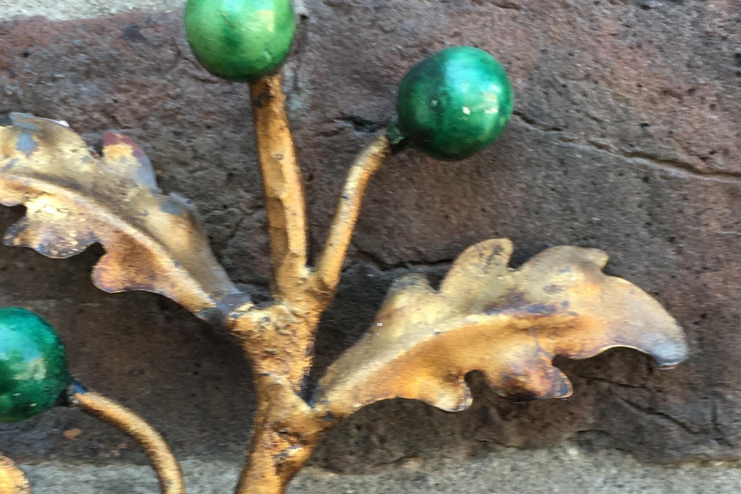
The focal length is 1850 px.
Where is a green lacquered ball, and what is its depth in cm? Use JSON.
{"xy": [454, 102], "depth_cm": 31.1}
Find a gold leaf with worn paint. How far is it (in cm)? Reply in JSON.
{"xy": [496, 329], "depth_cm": 31.5}
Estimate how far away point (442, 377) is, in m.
0.317
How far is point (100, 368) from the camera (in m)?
0.356
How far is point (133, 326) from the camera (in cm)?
35.4
